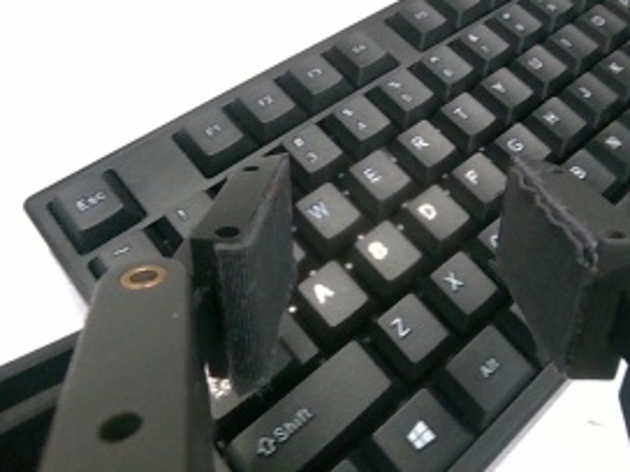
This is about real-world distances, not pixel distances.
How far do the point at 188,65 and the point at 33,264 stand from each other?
8.7 centimetres

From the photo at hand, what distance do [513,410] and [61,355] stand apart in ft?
0.32

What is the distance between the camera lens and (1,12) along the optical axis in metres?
0.20

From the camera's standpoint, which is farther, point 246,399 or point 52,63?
point 52,63

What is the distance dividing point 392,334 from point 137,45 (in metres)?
0.15

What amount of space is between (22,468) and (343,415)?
6.4cm

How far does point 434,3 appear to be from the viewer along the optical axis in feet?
0.59

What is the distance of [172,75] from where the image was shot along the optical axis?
186mm

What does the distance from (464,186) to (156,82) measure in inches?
4.51

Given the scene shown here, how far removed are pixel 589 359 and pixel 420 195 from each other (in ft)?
0.24

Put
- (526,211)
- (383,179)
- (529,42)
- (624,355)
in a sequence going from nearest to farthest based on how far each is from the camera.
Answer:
(624,355), (526,211), (383,179), (529,42)

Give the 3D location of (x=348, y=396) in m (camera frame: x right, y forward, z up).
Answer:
(0.008, 0.115, -0.037)

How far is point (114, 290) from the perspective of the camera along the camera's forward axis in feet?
0.25

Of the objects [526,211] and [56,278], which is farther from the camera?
[56,278]

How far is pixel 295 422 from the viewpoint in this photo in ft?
0.37

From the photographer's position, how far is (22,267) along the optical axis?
14.9 cm

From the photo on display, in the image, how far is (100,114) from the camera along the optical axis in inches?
6.94

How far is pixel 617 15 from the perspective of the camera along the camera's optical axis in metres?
0.18

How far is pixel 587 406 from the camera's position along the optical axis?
0.13 metres

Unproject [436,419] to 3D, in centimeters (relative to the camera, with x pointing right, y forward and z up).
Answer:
(2.8, 11.3, -4.2)

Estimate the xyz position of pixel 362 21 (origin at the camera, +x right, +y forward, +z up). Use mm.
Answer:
(17, 176, 75)

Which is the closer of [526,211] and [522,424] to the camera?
[526,211]

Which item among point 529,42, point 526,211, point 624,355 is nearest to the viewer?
point 624,355
